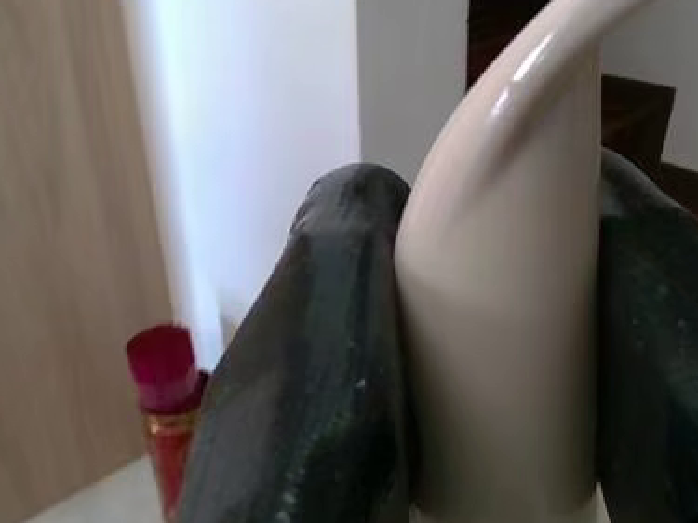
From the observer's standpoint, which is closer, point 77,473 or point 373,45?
point 373,45

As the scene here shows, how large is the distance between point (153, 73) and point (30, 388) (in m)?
0.432

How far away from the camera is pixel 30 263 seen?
94.1 cm

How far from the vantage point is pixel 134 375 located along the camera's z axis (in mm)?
901

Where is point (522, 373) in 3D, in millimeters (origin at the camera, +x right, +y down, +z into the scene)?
(15, 10, 67)

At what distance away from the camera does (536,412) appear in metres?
0.069

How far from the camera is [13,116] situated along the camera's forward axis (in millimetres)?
869

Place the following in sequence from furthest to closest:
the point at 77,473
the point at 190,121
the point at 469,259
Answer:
the point at 77,473 → the point at 190,121 → the point at 469,259

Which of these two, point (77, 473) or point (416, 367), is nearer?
point (416, 367)

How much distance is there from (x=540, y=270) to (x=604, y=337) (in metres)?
0.010

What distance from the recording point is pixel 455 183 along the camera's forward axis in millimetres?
61

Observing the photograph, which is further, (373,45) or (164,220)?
(164,220)

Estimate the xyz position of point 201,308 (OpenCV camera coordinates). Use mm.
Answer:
(-194, 60, 1017)

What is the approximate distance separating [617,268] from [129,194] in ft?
3.216

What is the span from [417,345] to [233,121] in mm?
750

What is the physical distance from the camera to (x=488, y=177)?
6.0cm

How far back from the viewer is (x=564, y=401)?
6.9 cm

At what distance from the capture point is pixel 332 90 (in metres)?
0.659

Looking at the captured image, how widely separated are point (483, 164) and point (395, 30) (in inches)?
23.57

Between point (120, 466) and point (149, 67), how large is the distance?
59.0 cm

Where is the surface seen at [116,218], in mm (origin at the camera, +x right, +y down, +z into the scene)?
(-300, -57, 993)

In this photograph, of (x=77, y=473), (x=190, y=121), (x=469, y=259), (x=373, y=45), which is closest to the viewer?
(x=469, y=259)

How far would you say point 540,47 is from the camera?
56 mm
